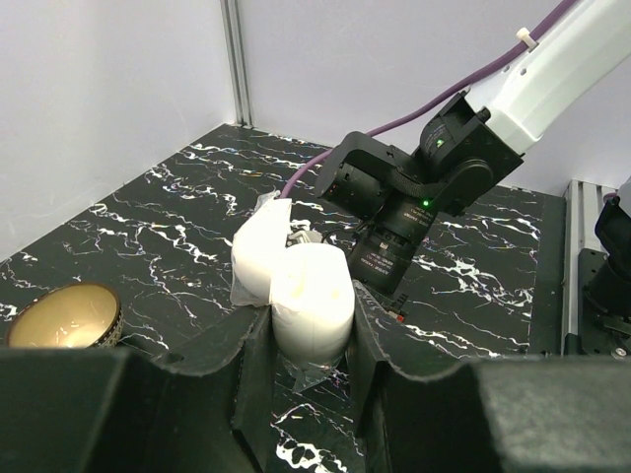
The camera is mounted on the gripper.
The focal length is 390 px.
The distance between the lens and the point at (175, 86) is 29.9 in.
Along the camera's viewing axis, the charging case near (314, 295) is 4.1 in out.
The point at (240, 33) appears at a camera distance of 32.8 in.
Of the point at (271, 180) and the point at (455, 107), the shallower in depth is the point at (455, 107).
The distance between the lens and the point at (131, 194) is 27.2 in.
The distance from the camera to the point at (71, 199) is 25.0 in.
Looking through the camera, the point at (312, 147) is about 32.4 in away.
